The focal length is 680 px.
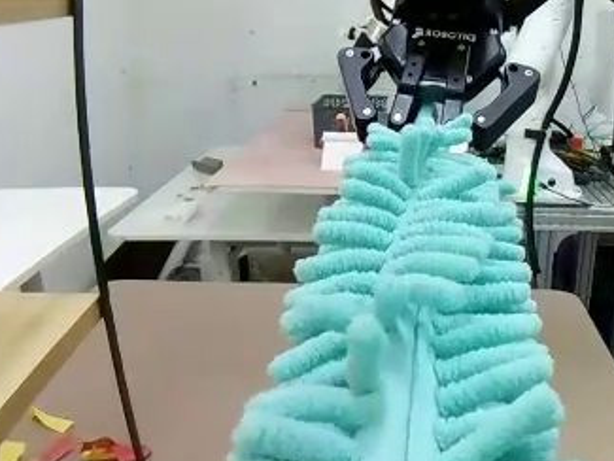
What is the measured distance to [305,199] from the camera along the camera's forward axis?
2.002m

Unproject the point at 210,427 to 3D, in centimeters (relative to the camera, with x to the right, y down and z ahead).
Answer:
(-8.2, 15.8, 54.0)

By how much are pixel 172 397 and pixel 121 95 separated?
2714 mm

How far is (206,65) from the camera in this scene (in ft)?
10.400

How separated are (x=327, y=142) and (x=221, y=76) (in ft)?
5.125

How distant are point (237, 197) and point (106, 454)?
1552mm

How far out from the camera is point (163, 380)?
0.615 m

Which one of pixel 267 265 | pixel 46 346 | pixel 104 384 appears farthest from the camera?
pixel 267 265

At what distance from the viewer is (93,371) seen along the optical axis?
632mm

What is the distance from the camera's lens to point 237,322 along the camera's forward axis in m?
0.721

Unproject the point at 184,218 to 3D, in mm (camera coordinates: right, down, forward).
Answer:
(-341, -38, 1871)

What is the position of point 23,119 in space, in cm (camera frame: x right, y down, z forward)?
(-99.6, -39.5, 224.3)

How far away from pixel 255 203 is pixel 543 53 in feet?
2.977

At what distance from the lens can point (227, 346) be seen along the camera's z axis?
0.674 metres

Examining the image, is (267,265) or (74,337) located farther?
(267,265)

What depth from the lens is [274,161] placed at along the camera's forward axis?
1.842m

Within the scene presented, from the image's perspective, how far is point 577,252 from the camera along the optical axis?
185.1 cm

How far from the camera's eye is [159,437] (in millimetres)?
531

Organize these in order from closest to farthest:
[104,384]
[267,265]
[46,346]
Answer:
[46,346] → [104,384] → [267,265]

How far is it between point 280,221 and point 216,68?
1.562m

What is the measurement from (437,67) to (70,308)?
258 mm

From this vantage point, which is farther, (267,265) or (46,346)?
(267,265)
